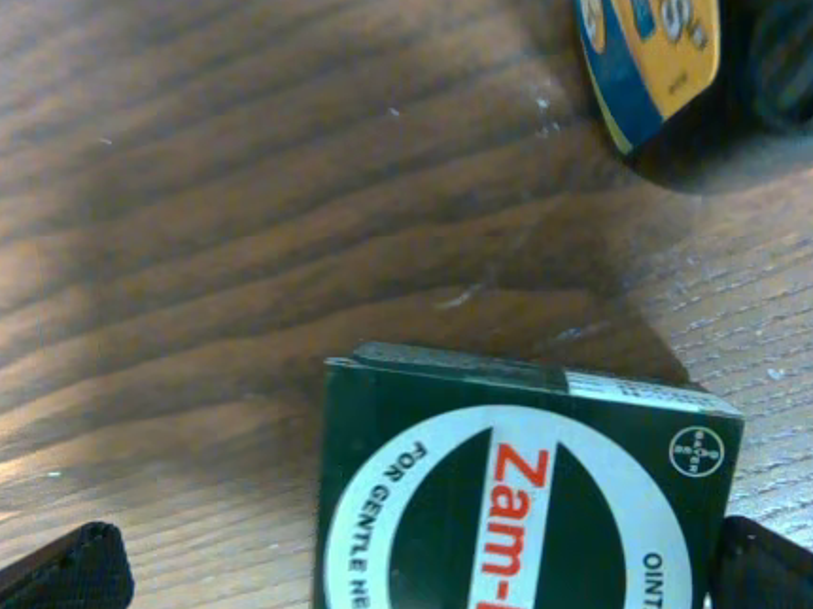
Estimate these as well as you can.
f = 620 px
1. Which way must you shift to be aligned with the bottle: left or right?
Right.
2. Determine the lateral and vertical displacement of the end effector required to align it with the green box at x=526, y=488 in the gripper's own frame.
Right by 1.9 cm, up by 1.1 cm.
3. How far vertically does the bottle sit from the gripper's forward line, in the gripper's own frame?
Up by 6.8 cm.
